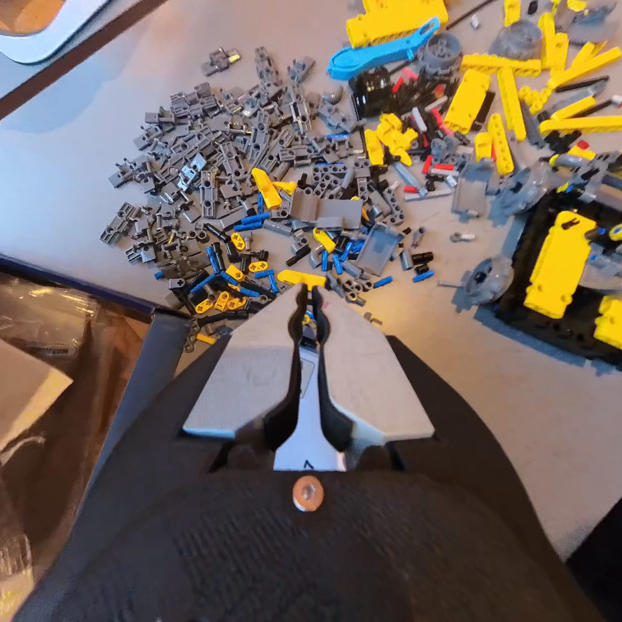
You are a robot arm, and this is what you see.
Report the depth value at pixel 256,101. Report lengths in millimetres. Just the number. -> 226
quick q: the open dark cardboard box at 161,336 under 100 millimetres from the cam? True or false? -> false
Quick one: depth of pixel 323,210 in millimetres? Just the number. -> 214
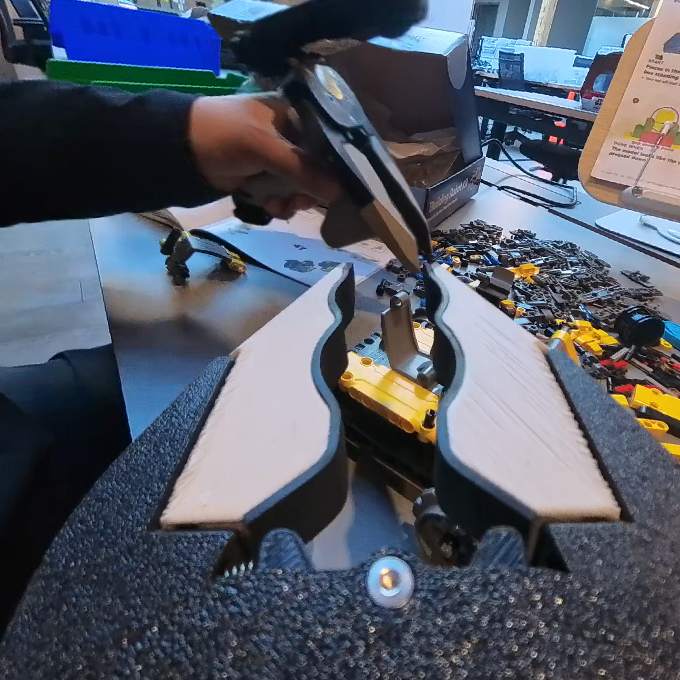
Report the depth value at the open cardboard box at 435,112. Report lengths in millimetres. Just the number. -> 495
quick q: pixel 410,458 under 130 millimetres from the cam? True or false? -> false
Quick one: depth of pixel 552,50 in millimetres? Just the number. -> 3830
